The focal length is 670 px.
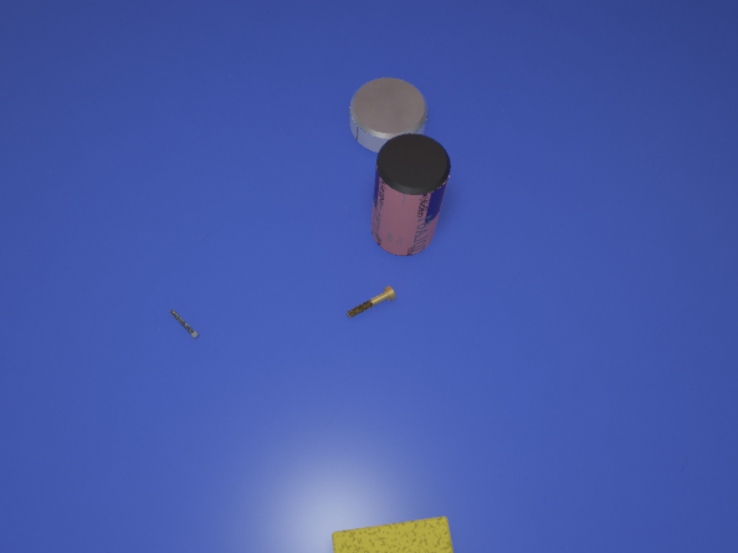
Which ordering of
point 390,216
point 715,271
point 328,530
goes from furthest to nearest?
1. point 715,271
2. point 390,216
3. point 328,530

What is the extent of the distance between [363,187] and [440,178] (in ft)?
0.507

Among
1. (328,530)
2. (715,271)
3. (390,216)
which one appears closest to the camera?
(328,530)

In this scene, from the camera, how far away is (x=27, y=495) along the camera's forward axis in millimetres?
571

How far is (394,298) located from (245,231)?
17.1cm

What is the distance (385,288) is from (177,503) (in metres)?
0.270

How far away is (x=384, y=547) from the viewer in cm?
53.2

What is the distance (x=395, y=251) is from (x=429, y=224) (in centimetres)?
5.4

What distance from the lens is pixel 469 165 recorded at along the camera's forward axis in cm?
73.9

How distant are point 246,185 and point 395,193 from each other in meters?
0.204

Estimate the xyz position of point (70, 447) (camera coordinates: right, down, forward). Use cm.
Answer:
(-26.4, 15.1, 58.9)

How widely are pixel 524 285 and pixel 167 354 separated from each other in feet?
1.171

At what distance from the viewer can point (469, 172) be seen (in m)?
0.736

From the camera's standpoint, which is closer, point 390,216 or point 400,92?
point 390,216

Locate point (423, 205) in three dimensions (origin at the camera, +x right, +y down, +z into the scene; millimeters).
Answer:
(48, -63, 598)

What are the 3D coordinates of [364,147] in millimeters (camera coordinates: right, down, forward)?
(-5, -143, 740)

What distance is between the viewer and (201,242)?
68.4cm

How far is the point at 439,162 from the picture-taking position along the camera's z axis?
0.591m

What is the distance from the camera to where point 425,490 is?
1.923ft

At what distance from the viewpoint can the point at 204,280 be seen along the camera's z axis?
0.666 metres

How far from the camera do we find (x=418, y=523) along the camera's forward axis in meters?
0.541

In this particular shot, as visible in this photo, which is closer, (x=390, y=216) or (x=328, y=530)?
(x=328, y=530)
